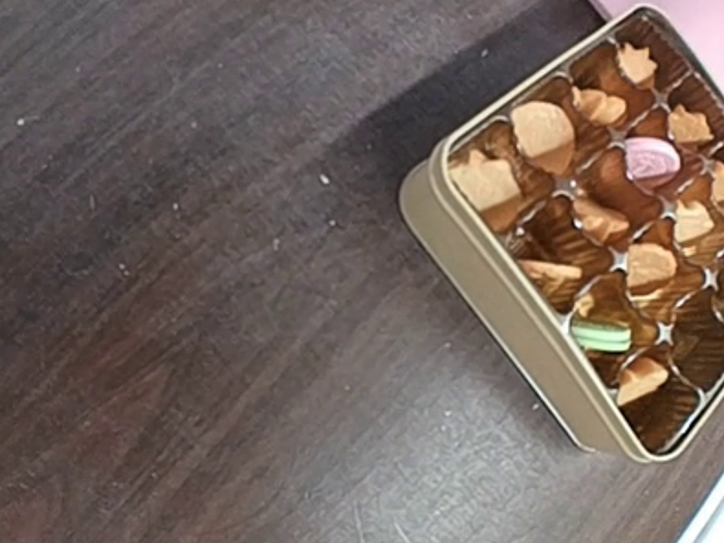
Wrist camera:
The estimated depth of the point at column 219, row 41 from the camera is 11.5 in.
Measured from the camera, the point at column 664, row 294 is 11.3 in away.
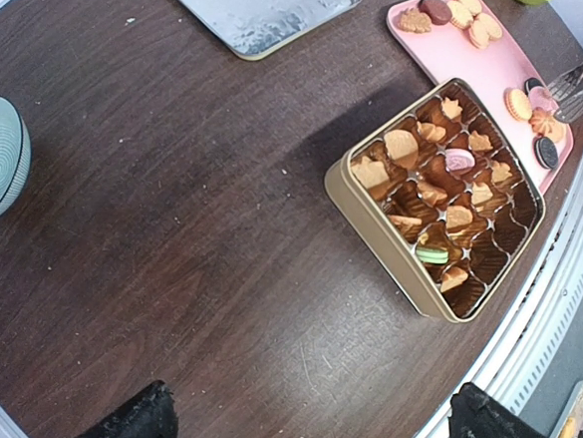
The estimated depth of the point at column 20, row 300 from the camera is 9.1 in.
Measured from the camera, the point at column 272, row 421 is 10.4 in away.
